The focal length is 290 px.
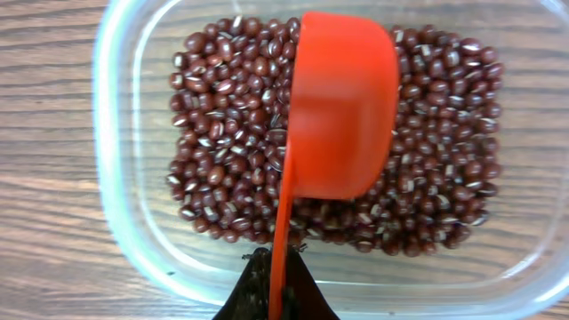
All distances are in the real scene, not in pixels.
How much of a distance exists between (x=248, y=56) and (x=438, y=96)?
0.270 feet

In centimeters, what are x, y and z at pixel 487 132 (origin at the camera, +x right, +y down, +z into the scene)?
(8.5, -1.1, 11.9)

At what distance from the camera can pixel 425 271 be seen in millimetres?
166

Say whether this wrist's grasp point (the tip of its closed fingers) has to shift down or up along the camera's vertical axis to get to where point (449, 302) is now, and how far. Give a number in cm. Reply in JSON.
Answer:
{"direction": "down", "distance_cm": 4.8}

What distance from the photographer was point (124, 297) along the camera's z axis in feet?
0.595

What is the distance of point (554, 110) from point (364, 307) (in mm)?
147

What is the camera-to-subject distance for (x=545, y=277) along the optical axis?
0.161 meters

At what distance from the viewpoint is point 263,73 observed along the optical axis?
0.121 m

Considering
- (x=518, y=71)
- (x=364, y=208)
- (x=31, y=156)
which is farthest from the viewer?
(x=31, y=156)

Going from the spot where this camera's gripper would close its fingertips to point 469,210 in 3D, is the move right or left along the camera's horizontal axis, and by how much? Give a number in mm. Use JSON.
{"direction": "right", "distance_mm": 77}

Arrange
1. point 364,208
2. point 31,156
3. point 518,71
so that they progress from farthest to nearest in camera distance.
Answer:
1. point 31,156
2. point 518,71
3. point 364,208

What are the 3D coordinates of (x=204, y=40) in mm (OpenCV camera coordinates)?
(-33, -51, 123)

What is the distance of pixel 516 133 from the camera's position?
0.152 meters

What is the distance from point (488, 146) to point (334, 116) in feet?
0.242

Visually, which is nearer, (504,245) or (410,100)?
(410,100)

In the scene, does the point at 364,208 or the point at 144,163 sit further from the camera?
the point at 144,163

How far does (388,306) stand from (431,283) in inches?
1.13

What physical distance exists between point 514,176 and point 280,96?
13.6 centimetres

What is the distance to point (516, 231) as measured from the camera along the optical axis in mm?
160

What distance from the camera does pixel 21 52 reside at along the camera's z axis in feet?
0.534

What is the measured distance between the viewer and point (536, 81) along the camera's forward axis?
0.148 metres

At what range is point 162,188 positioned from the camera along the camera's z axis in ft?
0.552

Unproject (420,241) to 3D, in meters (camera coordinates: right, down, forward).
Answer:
(0.057, 0.034, 0.117)

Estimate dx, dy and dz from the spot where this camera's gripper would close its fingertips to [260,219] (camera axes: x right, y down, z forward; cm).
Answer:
(-0.9, -0.9, 2.9)

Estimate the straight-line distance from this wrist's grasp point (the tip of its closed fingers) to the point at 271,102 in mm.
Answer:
64

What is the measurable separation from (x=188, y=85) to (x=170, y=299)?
13.5 centimetres

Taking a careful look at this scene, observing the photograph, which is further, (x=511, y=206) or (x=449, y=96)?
(x=511, y=206)
